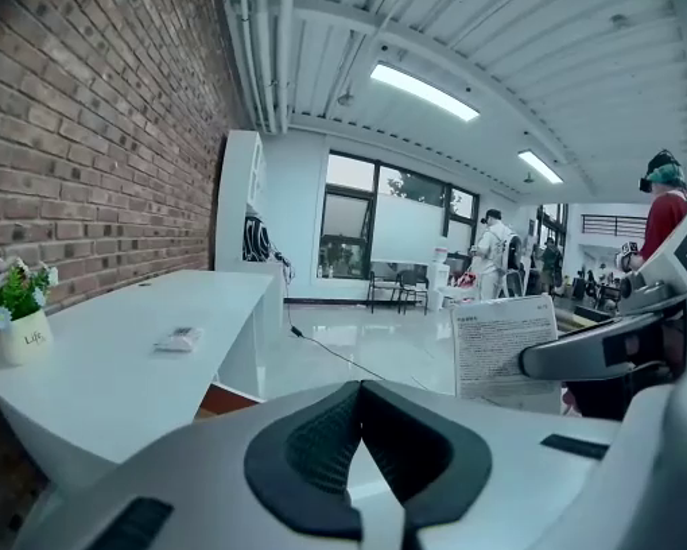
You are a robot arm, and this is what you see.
Tell me how far into the scene the point at (352, 117) sits, measured from the camera.
Answer:
8.8 ft.
Which is the closer of the two, the point at (450, 153) or the point at (191, 316)?
Answer:
The point at (191, 316) is closer.
How far is the point at (202, 126) from me, looking through this camera?
Answer:
Around 3.6 ft.
Is the point at (248, 271) set back farther from the camera than the point at (344, 228)? (Y/N)
Answer:
N
Less than 4 ft from the camera: is that where the point at (352, 329) is? (Y/N)
Answer:
N
What's the length of the vector from the point at (450, 153) to the point at (344, 228)?
Answer:
Estimated: 8.0 ft.
For the log: distance between the point at (352, 329) and the point at (202, 126)?
Answer:
About 7.7 ft apart.
